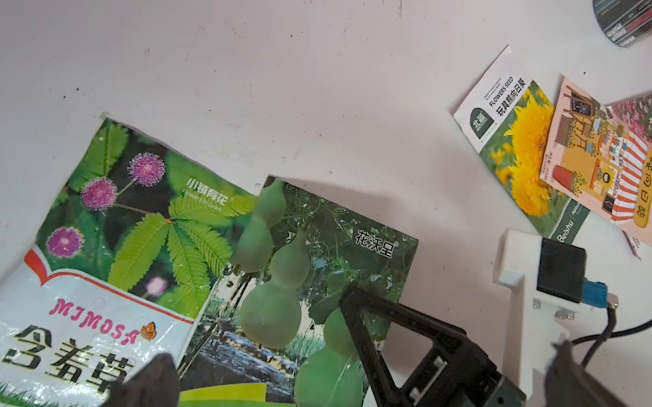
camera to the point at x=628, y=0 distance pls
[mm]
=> about 362 mm
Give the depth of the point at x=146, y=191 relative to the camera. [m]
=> about 0.242 m
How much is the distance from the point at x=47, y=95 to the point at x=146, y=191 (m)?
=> about 0.077 m
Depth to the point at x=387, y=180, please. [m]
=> about 0.296 m
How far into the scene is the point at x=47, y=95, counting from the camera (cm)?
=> about 23.0 cm
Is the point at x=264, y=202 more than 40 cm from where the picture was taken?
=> no
